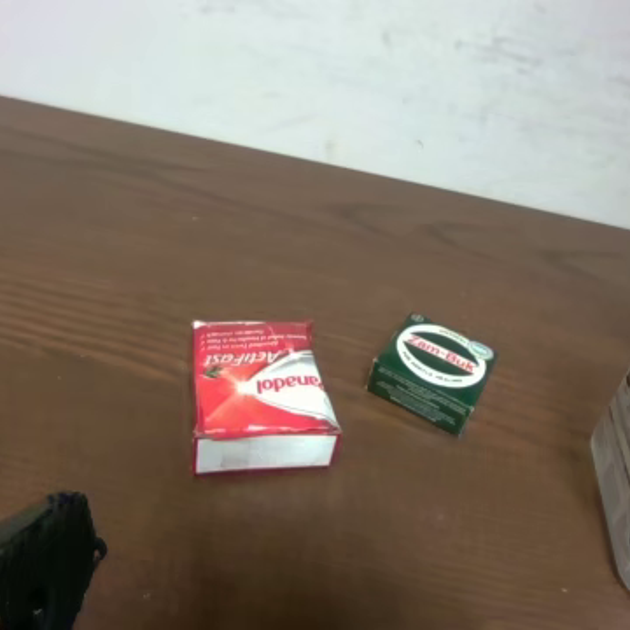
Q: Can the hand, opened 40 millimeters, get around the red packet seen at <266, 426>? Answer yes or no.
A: No
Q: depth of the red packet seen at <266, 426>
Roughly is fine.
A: Around 11 inches
